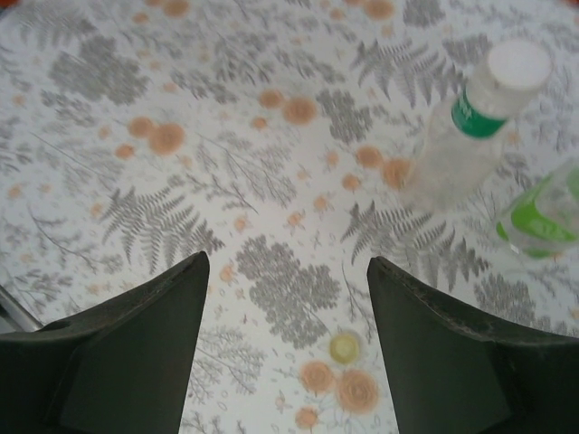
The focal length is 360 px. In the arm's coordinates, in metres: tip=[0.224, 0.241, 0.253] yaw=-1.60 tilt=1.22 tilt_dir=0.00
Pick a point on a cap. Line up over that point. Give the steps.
Cap: at (345, 347)
Where the gripper would land: (311, 312)
Error right in the image: about 0.034 m
Error up in the image: about -0.035 m
Image right, in the arm's axes = (cos(yaw), sin(yaw)) = (cos(-1.60), sin(-1.60)) = (-0.029, -1.000)
Image up, in the arm's axes = (-sin(yaw), cos(yaw)) = (1.000, -0.029)
Move = error right * image right + error up * image up = 0.034 * (-0.029, -1.000) + (-0.035) * (1.000, -0.029) = (-0.036, -0.033) m
Target = tip + move = (0.224, 0.241) + (-0.036, -0.033) = (0.188, 0.208) m
Length of the move = sqrt((-0.036)^2 + (-0.033)^2) = 0.049 m
Lined up before moving (within 0.02 m)? 0.049 >= 0.02, so no
